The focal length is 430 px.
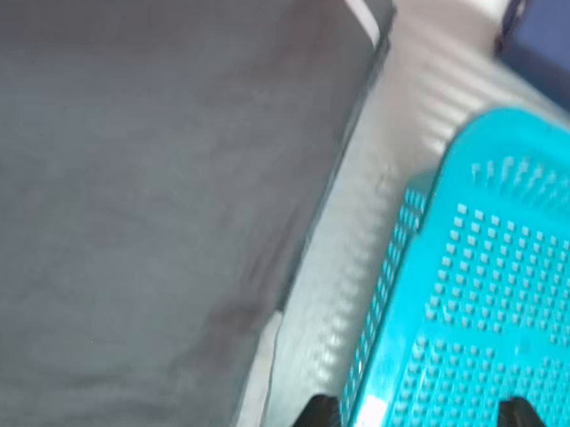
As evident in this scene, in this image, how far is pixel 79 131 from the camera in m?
0.216

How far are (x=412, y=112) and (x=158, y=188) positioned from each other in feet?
0.478

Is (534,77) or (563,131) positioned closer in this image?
(563,131)

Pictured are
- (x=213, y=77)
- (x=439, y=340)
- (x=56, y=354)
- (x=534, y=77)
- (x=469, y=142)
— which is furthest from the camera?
(x=439, y=340)

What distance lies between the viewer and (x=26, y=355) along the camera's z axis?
0.234 meters

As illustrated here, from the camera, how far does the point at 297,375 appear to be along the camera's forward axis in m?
0.281

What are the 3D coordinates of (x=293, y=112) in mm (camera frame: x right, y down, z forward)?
(6, -47, 218)

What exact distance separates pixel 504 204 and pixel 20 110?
263 millimetres

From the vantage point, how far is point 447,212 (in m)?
0.169

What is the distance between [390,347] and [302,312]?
10.1cm

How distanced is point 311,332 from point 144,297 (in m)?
0.095

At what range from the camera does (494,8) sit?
10.04 inches

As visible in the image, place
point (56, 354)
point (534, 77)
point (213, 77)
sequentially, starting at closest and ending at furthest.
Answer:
1. point (213, 77)
2. point (56, 354)
3. point (534, 77)

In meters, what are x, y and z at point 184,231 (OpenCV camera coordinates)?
(-0.043, 0.007, 0.232)

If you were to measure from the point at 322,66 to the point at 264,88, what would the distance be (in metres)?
0.029

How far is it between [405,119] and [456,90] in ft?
0.133

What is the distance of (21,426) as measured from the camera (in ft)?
0.785

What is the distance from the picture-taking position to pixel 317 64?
0.693 ft

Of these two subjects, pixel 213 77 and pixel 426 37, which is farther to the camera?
pixel 426 37

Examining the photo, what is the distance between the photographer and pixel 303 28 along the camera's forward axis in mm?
208

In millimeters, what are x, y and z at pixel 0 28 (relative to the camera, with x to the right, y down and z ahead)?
(-104, -68, 202)

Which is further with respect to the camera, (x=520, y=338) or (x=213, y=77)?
(x=520, y=338)

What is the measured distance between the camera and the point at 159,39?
0.686ft
